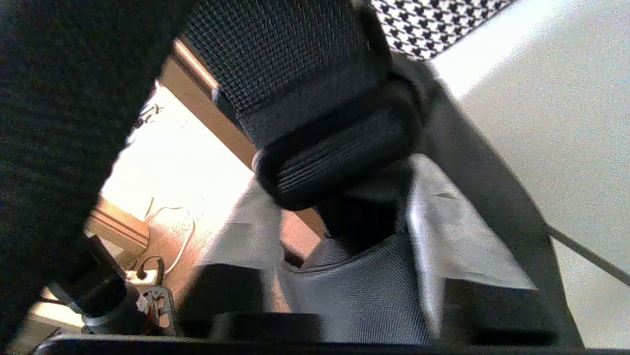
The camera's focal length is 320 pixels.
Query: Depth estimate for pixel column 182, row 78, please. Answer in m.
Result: That's 0.542 m.
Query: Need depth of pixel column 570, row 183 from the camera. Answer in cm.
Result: The depth is 26.2 cm.
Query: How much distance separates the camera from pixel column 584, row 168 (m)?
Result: It's 0.261 m away.
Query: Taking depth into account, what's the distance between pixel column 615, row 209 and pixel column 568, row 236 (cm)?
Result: Around 3.7 cm, point to point.
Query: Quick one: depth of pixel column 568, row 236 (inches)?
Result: Looks like 9.6 in.
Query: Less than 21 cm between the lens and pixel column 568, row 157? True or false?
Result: false
